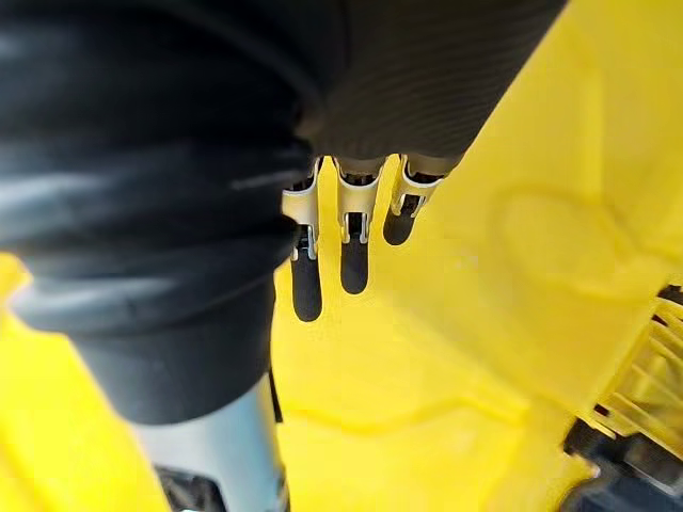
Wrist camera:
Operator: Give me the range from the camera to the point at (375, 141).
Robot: 7.4 cm
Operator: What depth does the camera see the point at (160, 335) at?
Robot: 5.4 cm
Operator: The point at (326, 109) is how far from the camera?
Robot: 6.1 cm
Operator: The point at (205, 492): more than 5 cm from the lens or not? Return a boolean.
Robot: true
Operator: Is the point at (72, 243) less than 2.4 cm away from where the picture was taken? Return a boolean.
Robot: false
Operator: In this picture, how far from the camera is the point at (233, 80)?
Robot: 4.5 cm
